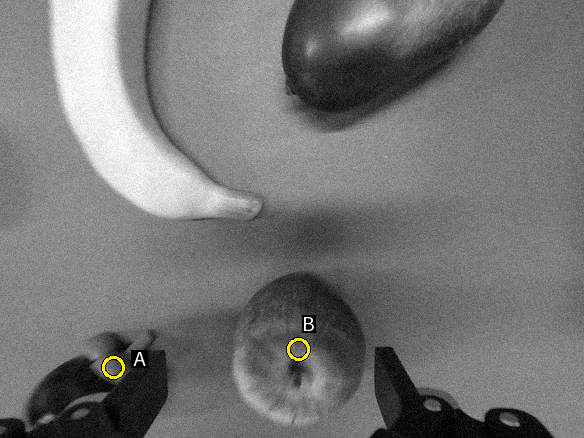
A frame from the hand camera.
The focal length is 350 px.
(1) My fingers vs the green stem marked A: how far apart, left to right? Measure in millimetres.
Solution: left by 97 millimeters
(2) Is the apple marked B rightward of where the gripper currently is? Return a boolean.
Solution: true
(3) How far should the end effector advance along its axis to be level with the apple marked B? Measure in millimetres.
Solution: 15 millimeters
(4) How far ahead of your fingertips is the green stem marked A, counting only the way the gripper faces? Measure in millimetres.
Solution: 40 millimeters
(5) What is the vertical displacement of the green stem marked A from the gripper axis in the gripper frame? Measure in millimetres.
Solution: down by 27 millimeters
